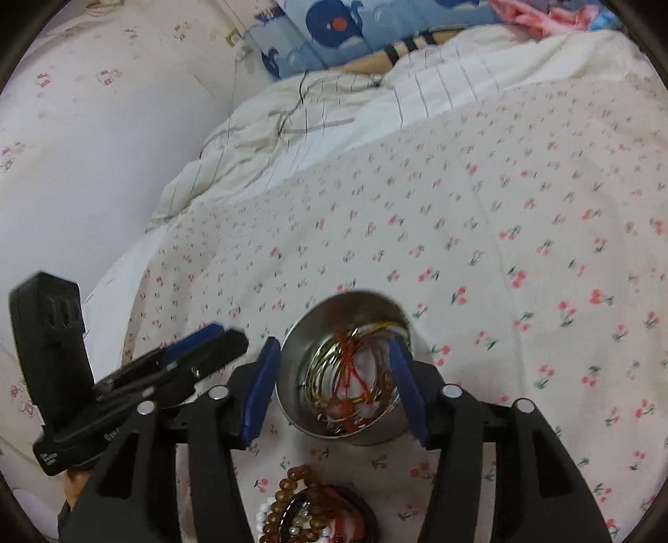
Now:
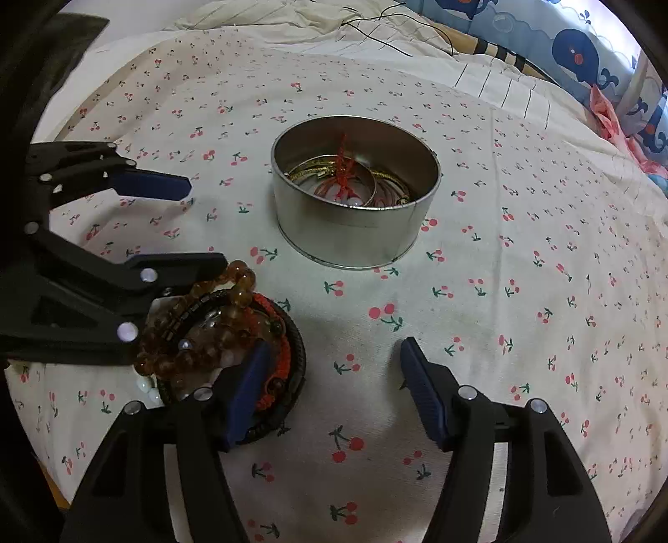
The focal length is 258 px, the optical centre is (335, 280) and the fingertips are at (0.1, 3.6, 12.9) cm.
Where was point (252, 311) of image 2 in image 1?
[327, 499]
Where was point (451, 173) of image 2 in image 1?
[445, 266]
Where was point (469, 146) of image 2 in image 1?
[449, 204]
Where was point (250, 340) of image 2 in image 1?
[335, 515]
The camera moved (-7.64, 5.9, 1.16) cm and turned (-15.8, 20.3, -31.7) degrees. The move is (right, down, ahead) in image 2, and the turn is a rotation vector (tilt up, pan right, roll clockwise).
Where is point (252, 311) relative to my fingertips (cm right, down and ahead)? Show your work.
Match in image 1: (327, 499)
Lens distortion: too large to triangulate
Depth by eye ≈ 12.4 cm
Right of the camera ≈ -4.1 cm
Down from the camera ≈ 1.6 cm
Offset = (right, down, depth) - fingertips = (-4.1, 1.6, 12.4) - (0.1, 3.6, 12.9) = (-4.2, -2.0, -0.5) cm
Between the fingers? no
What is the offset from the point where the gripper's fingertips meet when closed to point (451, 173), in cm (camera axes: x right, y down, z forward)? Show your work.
Match in image 1: (445, 266)
Lens distortion: too large to triangulate
Depth by eye ≈ 19.8 cm
Right of the camera ≈ 10.4 cm
Down from the camera ≈ -9.5 cm
Offset = (right, down, depth) - fingertips = (10.4, -9.5, 19.8) - (0.1, 3.6, 12.9) = (10.3, -13.1, 6.9) cm
Between the fingers? no
